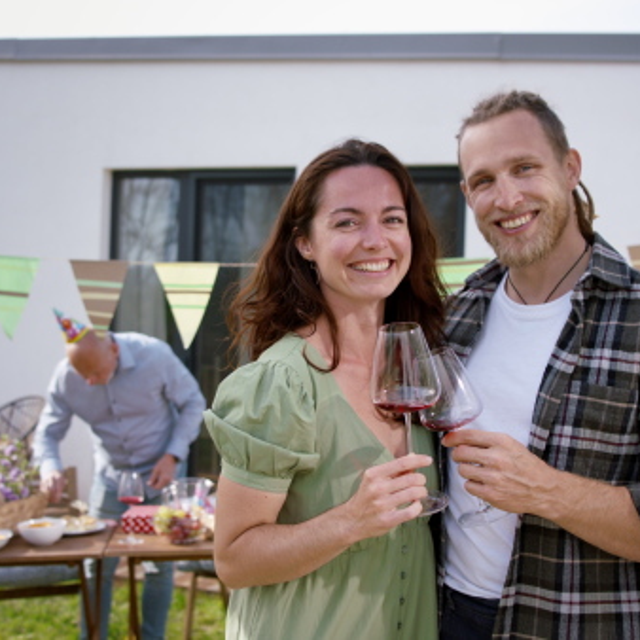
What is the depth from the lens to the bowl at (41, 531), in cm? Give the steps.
Edge pixels: (15, 529), (66, 526)
Actual size across the line of sight ≈ 22.5 cm
Size in pixels = √((66 − 15)² + (529 − 526)²) = 51 px
Focal length ≈ 760 px
Distance from the camera = focal length × actual size / size in pixels = 760 × 22.5 / 51 = 335.3 cm
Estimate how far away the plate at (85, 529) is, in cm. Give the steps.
Edge pixels: (65, 529), (106, 527)
Actual size across the line of sight ≈ 19.7 cm
Size in pixels = √((106 − 65)² + (529 − 527)²) = 41 px
Distance from the camera = focal length × actual size / size in pixels = 760 × 19.7 / 41 = 365.2 cm
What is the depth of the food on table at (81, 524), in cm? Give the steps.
Edge pixels: (65, 526), (102, 523)
Actual size across the line of sight ≈ 17.7 cm
Size in pixels = √((102 − 65)² + (526 − 523)²) = 37 px
Distance from the camera = focal length × actual size / size in pixels = 760 × 17.7 / 37 = 363.6 cm
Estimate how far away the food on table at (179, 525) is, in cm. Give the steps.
Edge pixels: (154, 526), (205, 526)
Actual size across the line of sight ≈ 22.9 cm
Size in pixels = 205 − 154 = 51 px
Distance from the camera = focal length × actual size / size in pixels = 760 × 22.9 / 51 = 341.3 cm
